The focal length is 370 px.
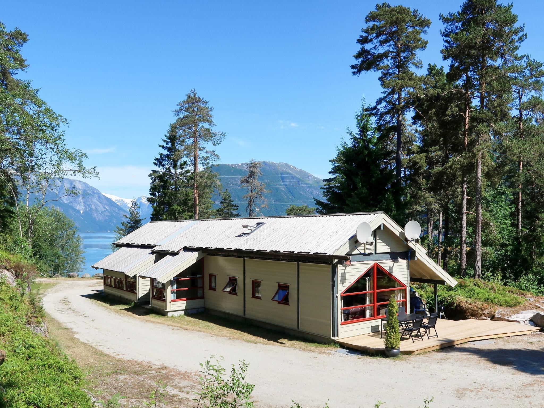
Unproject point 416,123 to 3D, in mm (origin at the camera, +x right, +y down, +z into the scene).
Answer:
(11625, -6513, 30188)

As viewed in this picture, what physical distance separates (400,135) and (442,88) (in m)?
3.89

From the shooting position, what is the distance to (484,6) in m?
22.5

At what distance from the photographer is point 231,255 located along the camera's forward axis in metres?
17.4

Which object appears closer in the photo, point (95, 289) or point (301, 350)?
point (301, 350)

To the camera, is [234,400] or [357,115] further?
[357,115]

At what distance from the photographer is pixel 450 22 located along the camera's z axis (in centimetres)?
2505

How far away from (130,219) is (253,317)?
50136 mm

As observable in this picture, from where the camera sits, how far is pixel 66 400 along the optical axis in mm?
6496

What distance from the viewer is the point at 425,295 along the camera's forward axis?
1808 centimetres

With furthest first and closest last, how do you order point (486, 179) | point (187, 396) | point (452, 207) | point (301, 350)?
point (452, 207) > point (486, 179) > point (301, 350) > point (187, 396)

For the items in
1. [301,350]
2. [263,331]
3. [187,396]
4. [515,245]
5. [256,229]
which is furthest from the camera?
[515,245]

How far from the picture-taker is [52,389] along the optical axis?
6.64 m

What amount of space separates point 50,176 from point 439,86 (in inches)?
1093

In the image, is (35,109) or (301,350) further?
(35,109)

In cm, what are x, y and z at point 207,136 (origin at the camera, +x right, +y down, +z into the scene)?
(-640, -671, 3722)

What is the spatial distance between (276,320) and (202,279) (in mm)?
5950

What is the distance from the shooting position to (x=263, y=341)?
13.8 m

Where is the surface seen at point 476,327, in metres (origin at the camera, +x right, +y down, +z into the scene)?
(7.97, 4.83, 14.64)

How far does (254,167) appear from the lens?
201 ft

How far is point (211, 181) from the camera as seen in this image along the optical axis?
39.1m

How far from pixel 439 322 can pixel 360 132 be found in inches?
603

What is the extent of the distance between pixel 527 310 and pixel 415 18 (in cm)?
2001
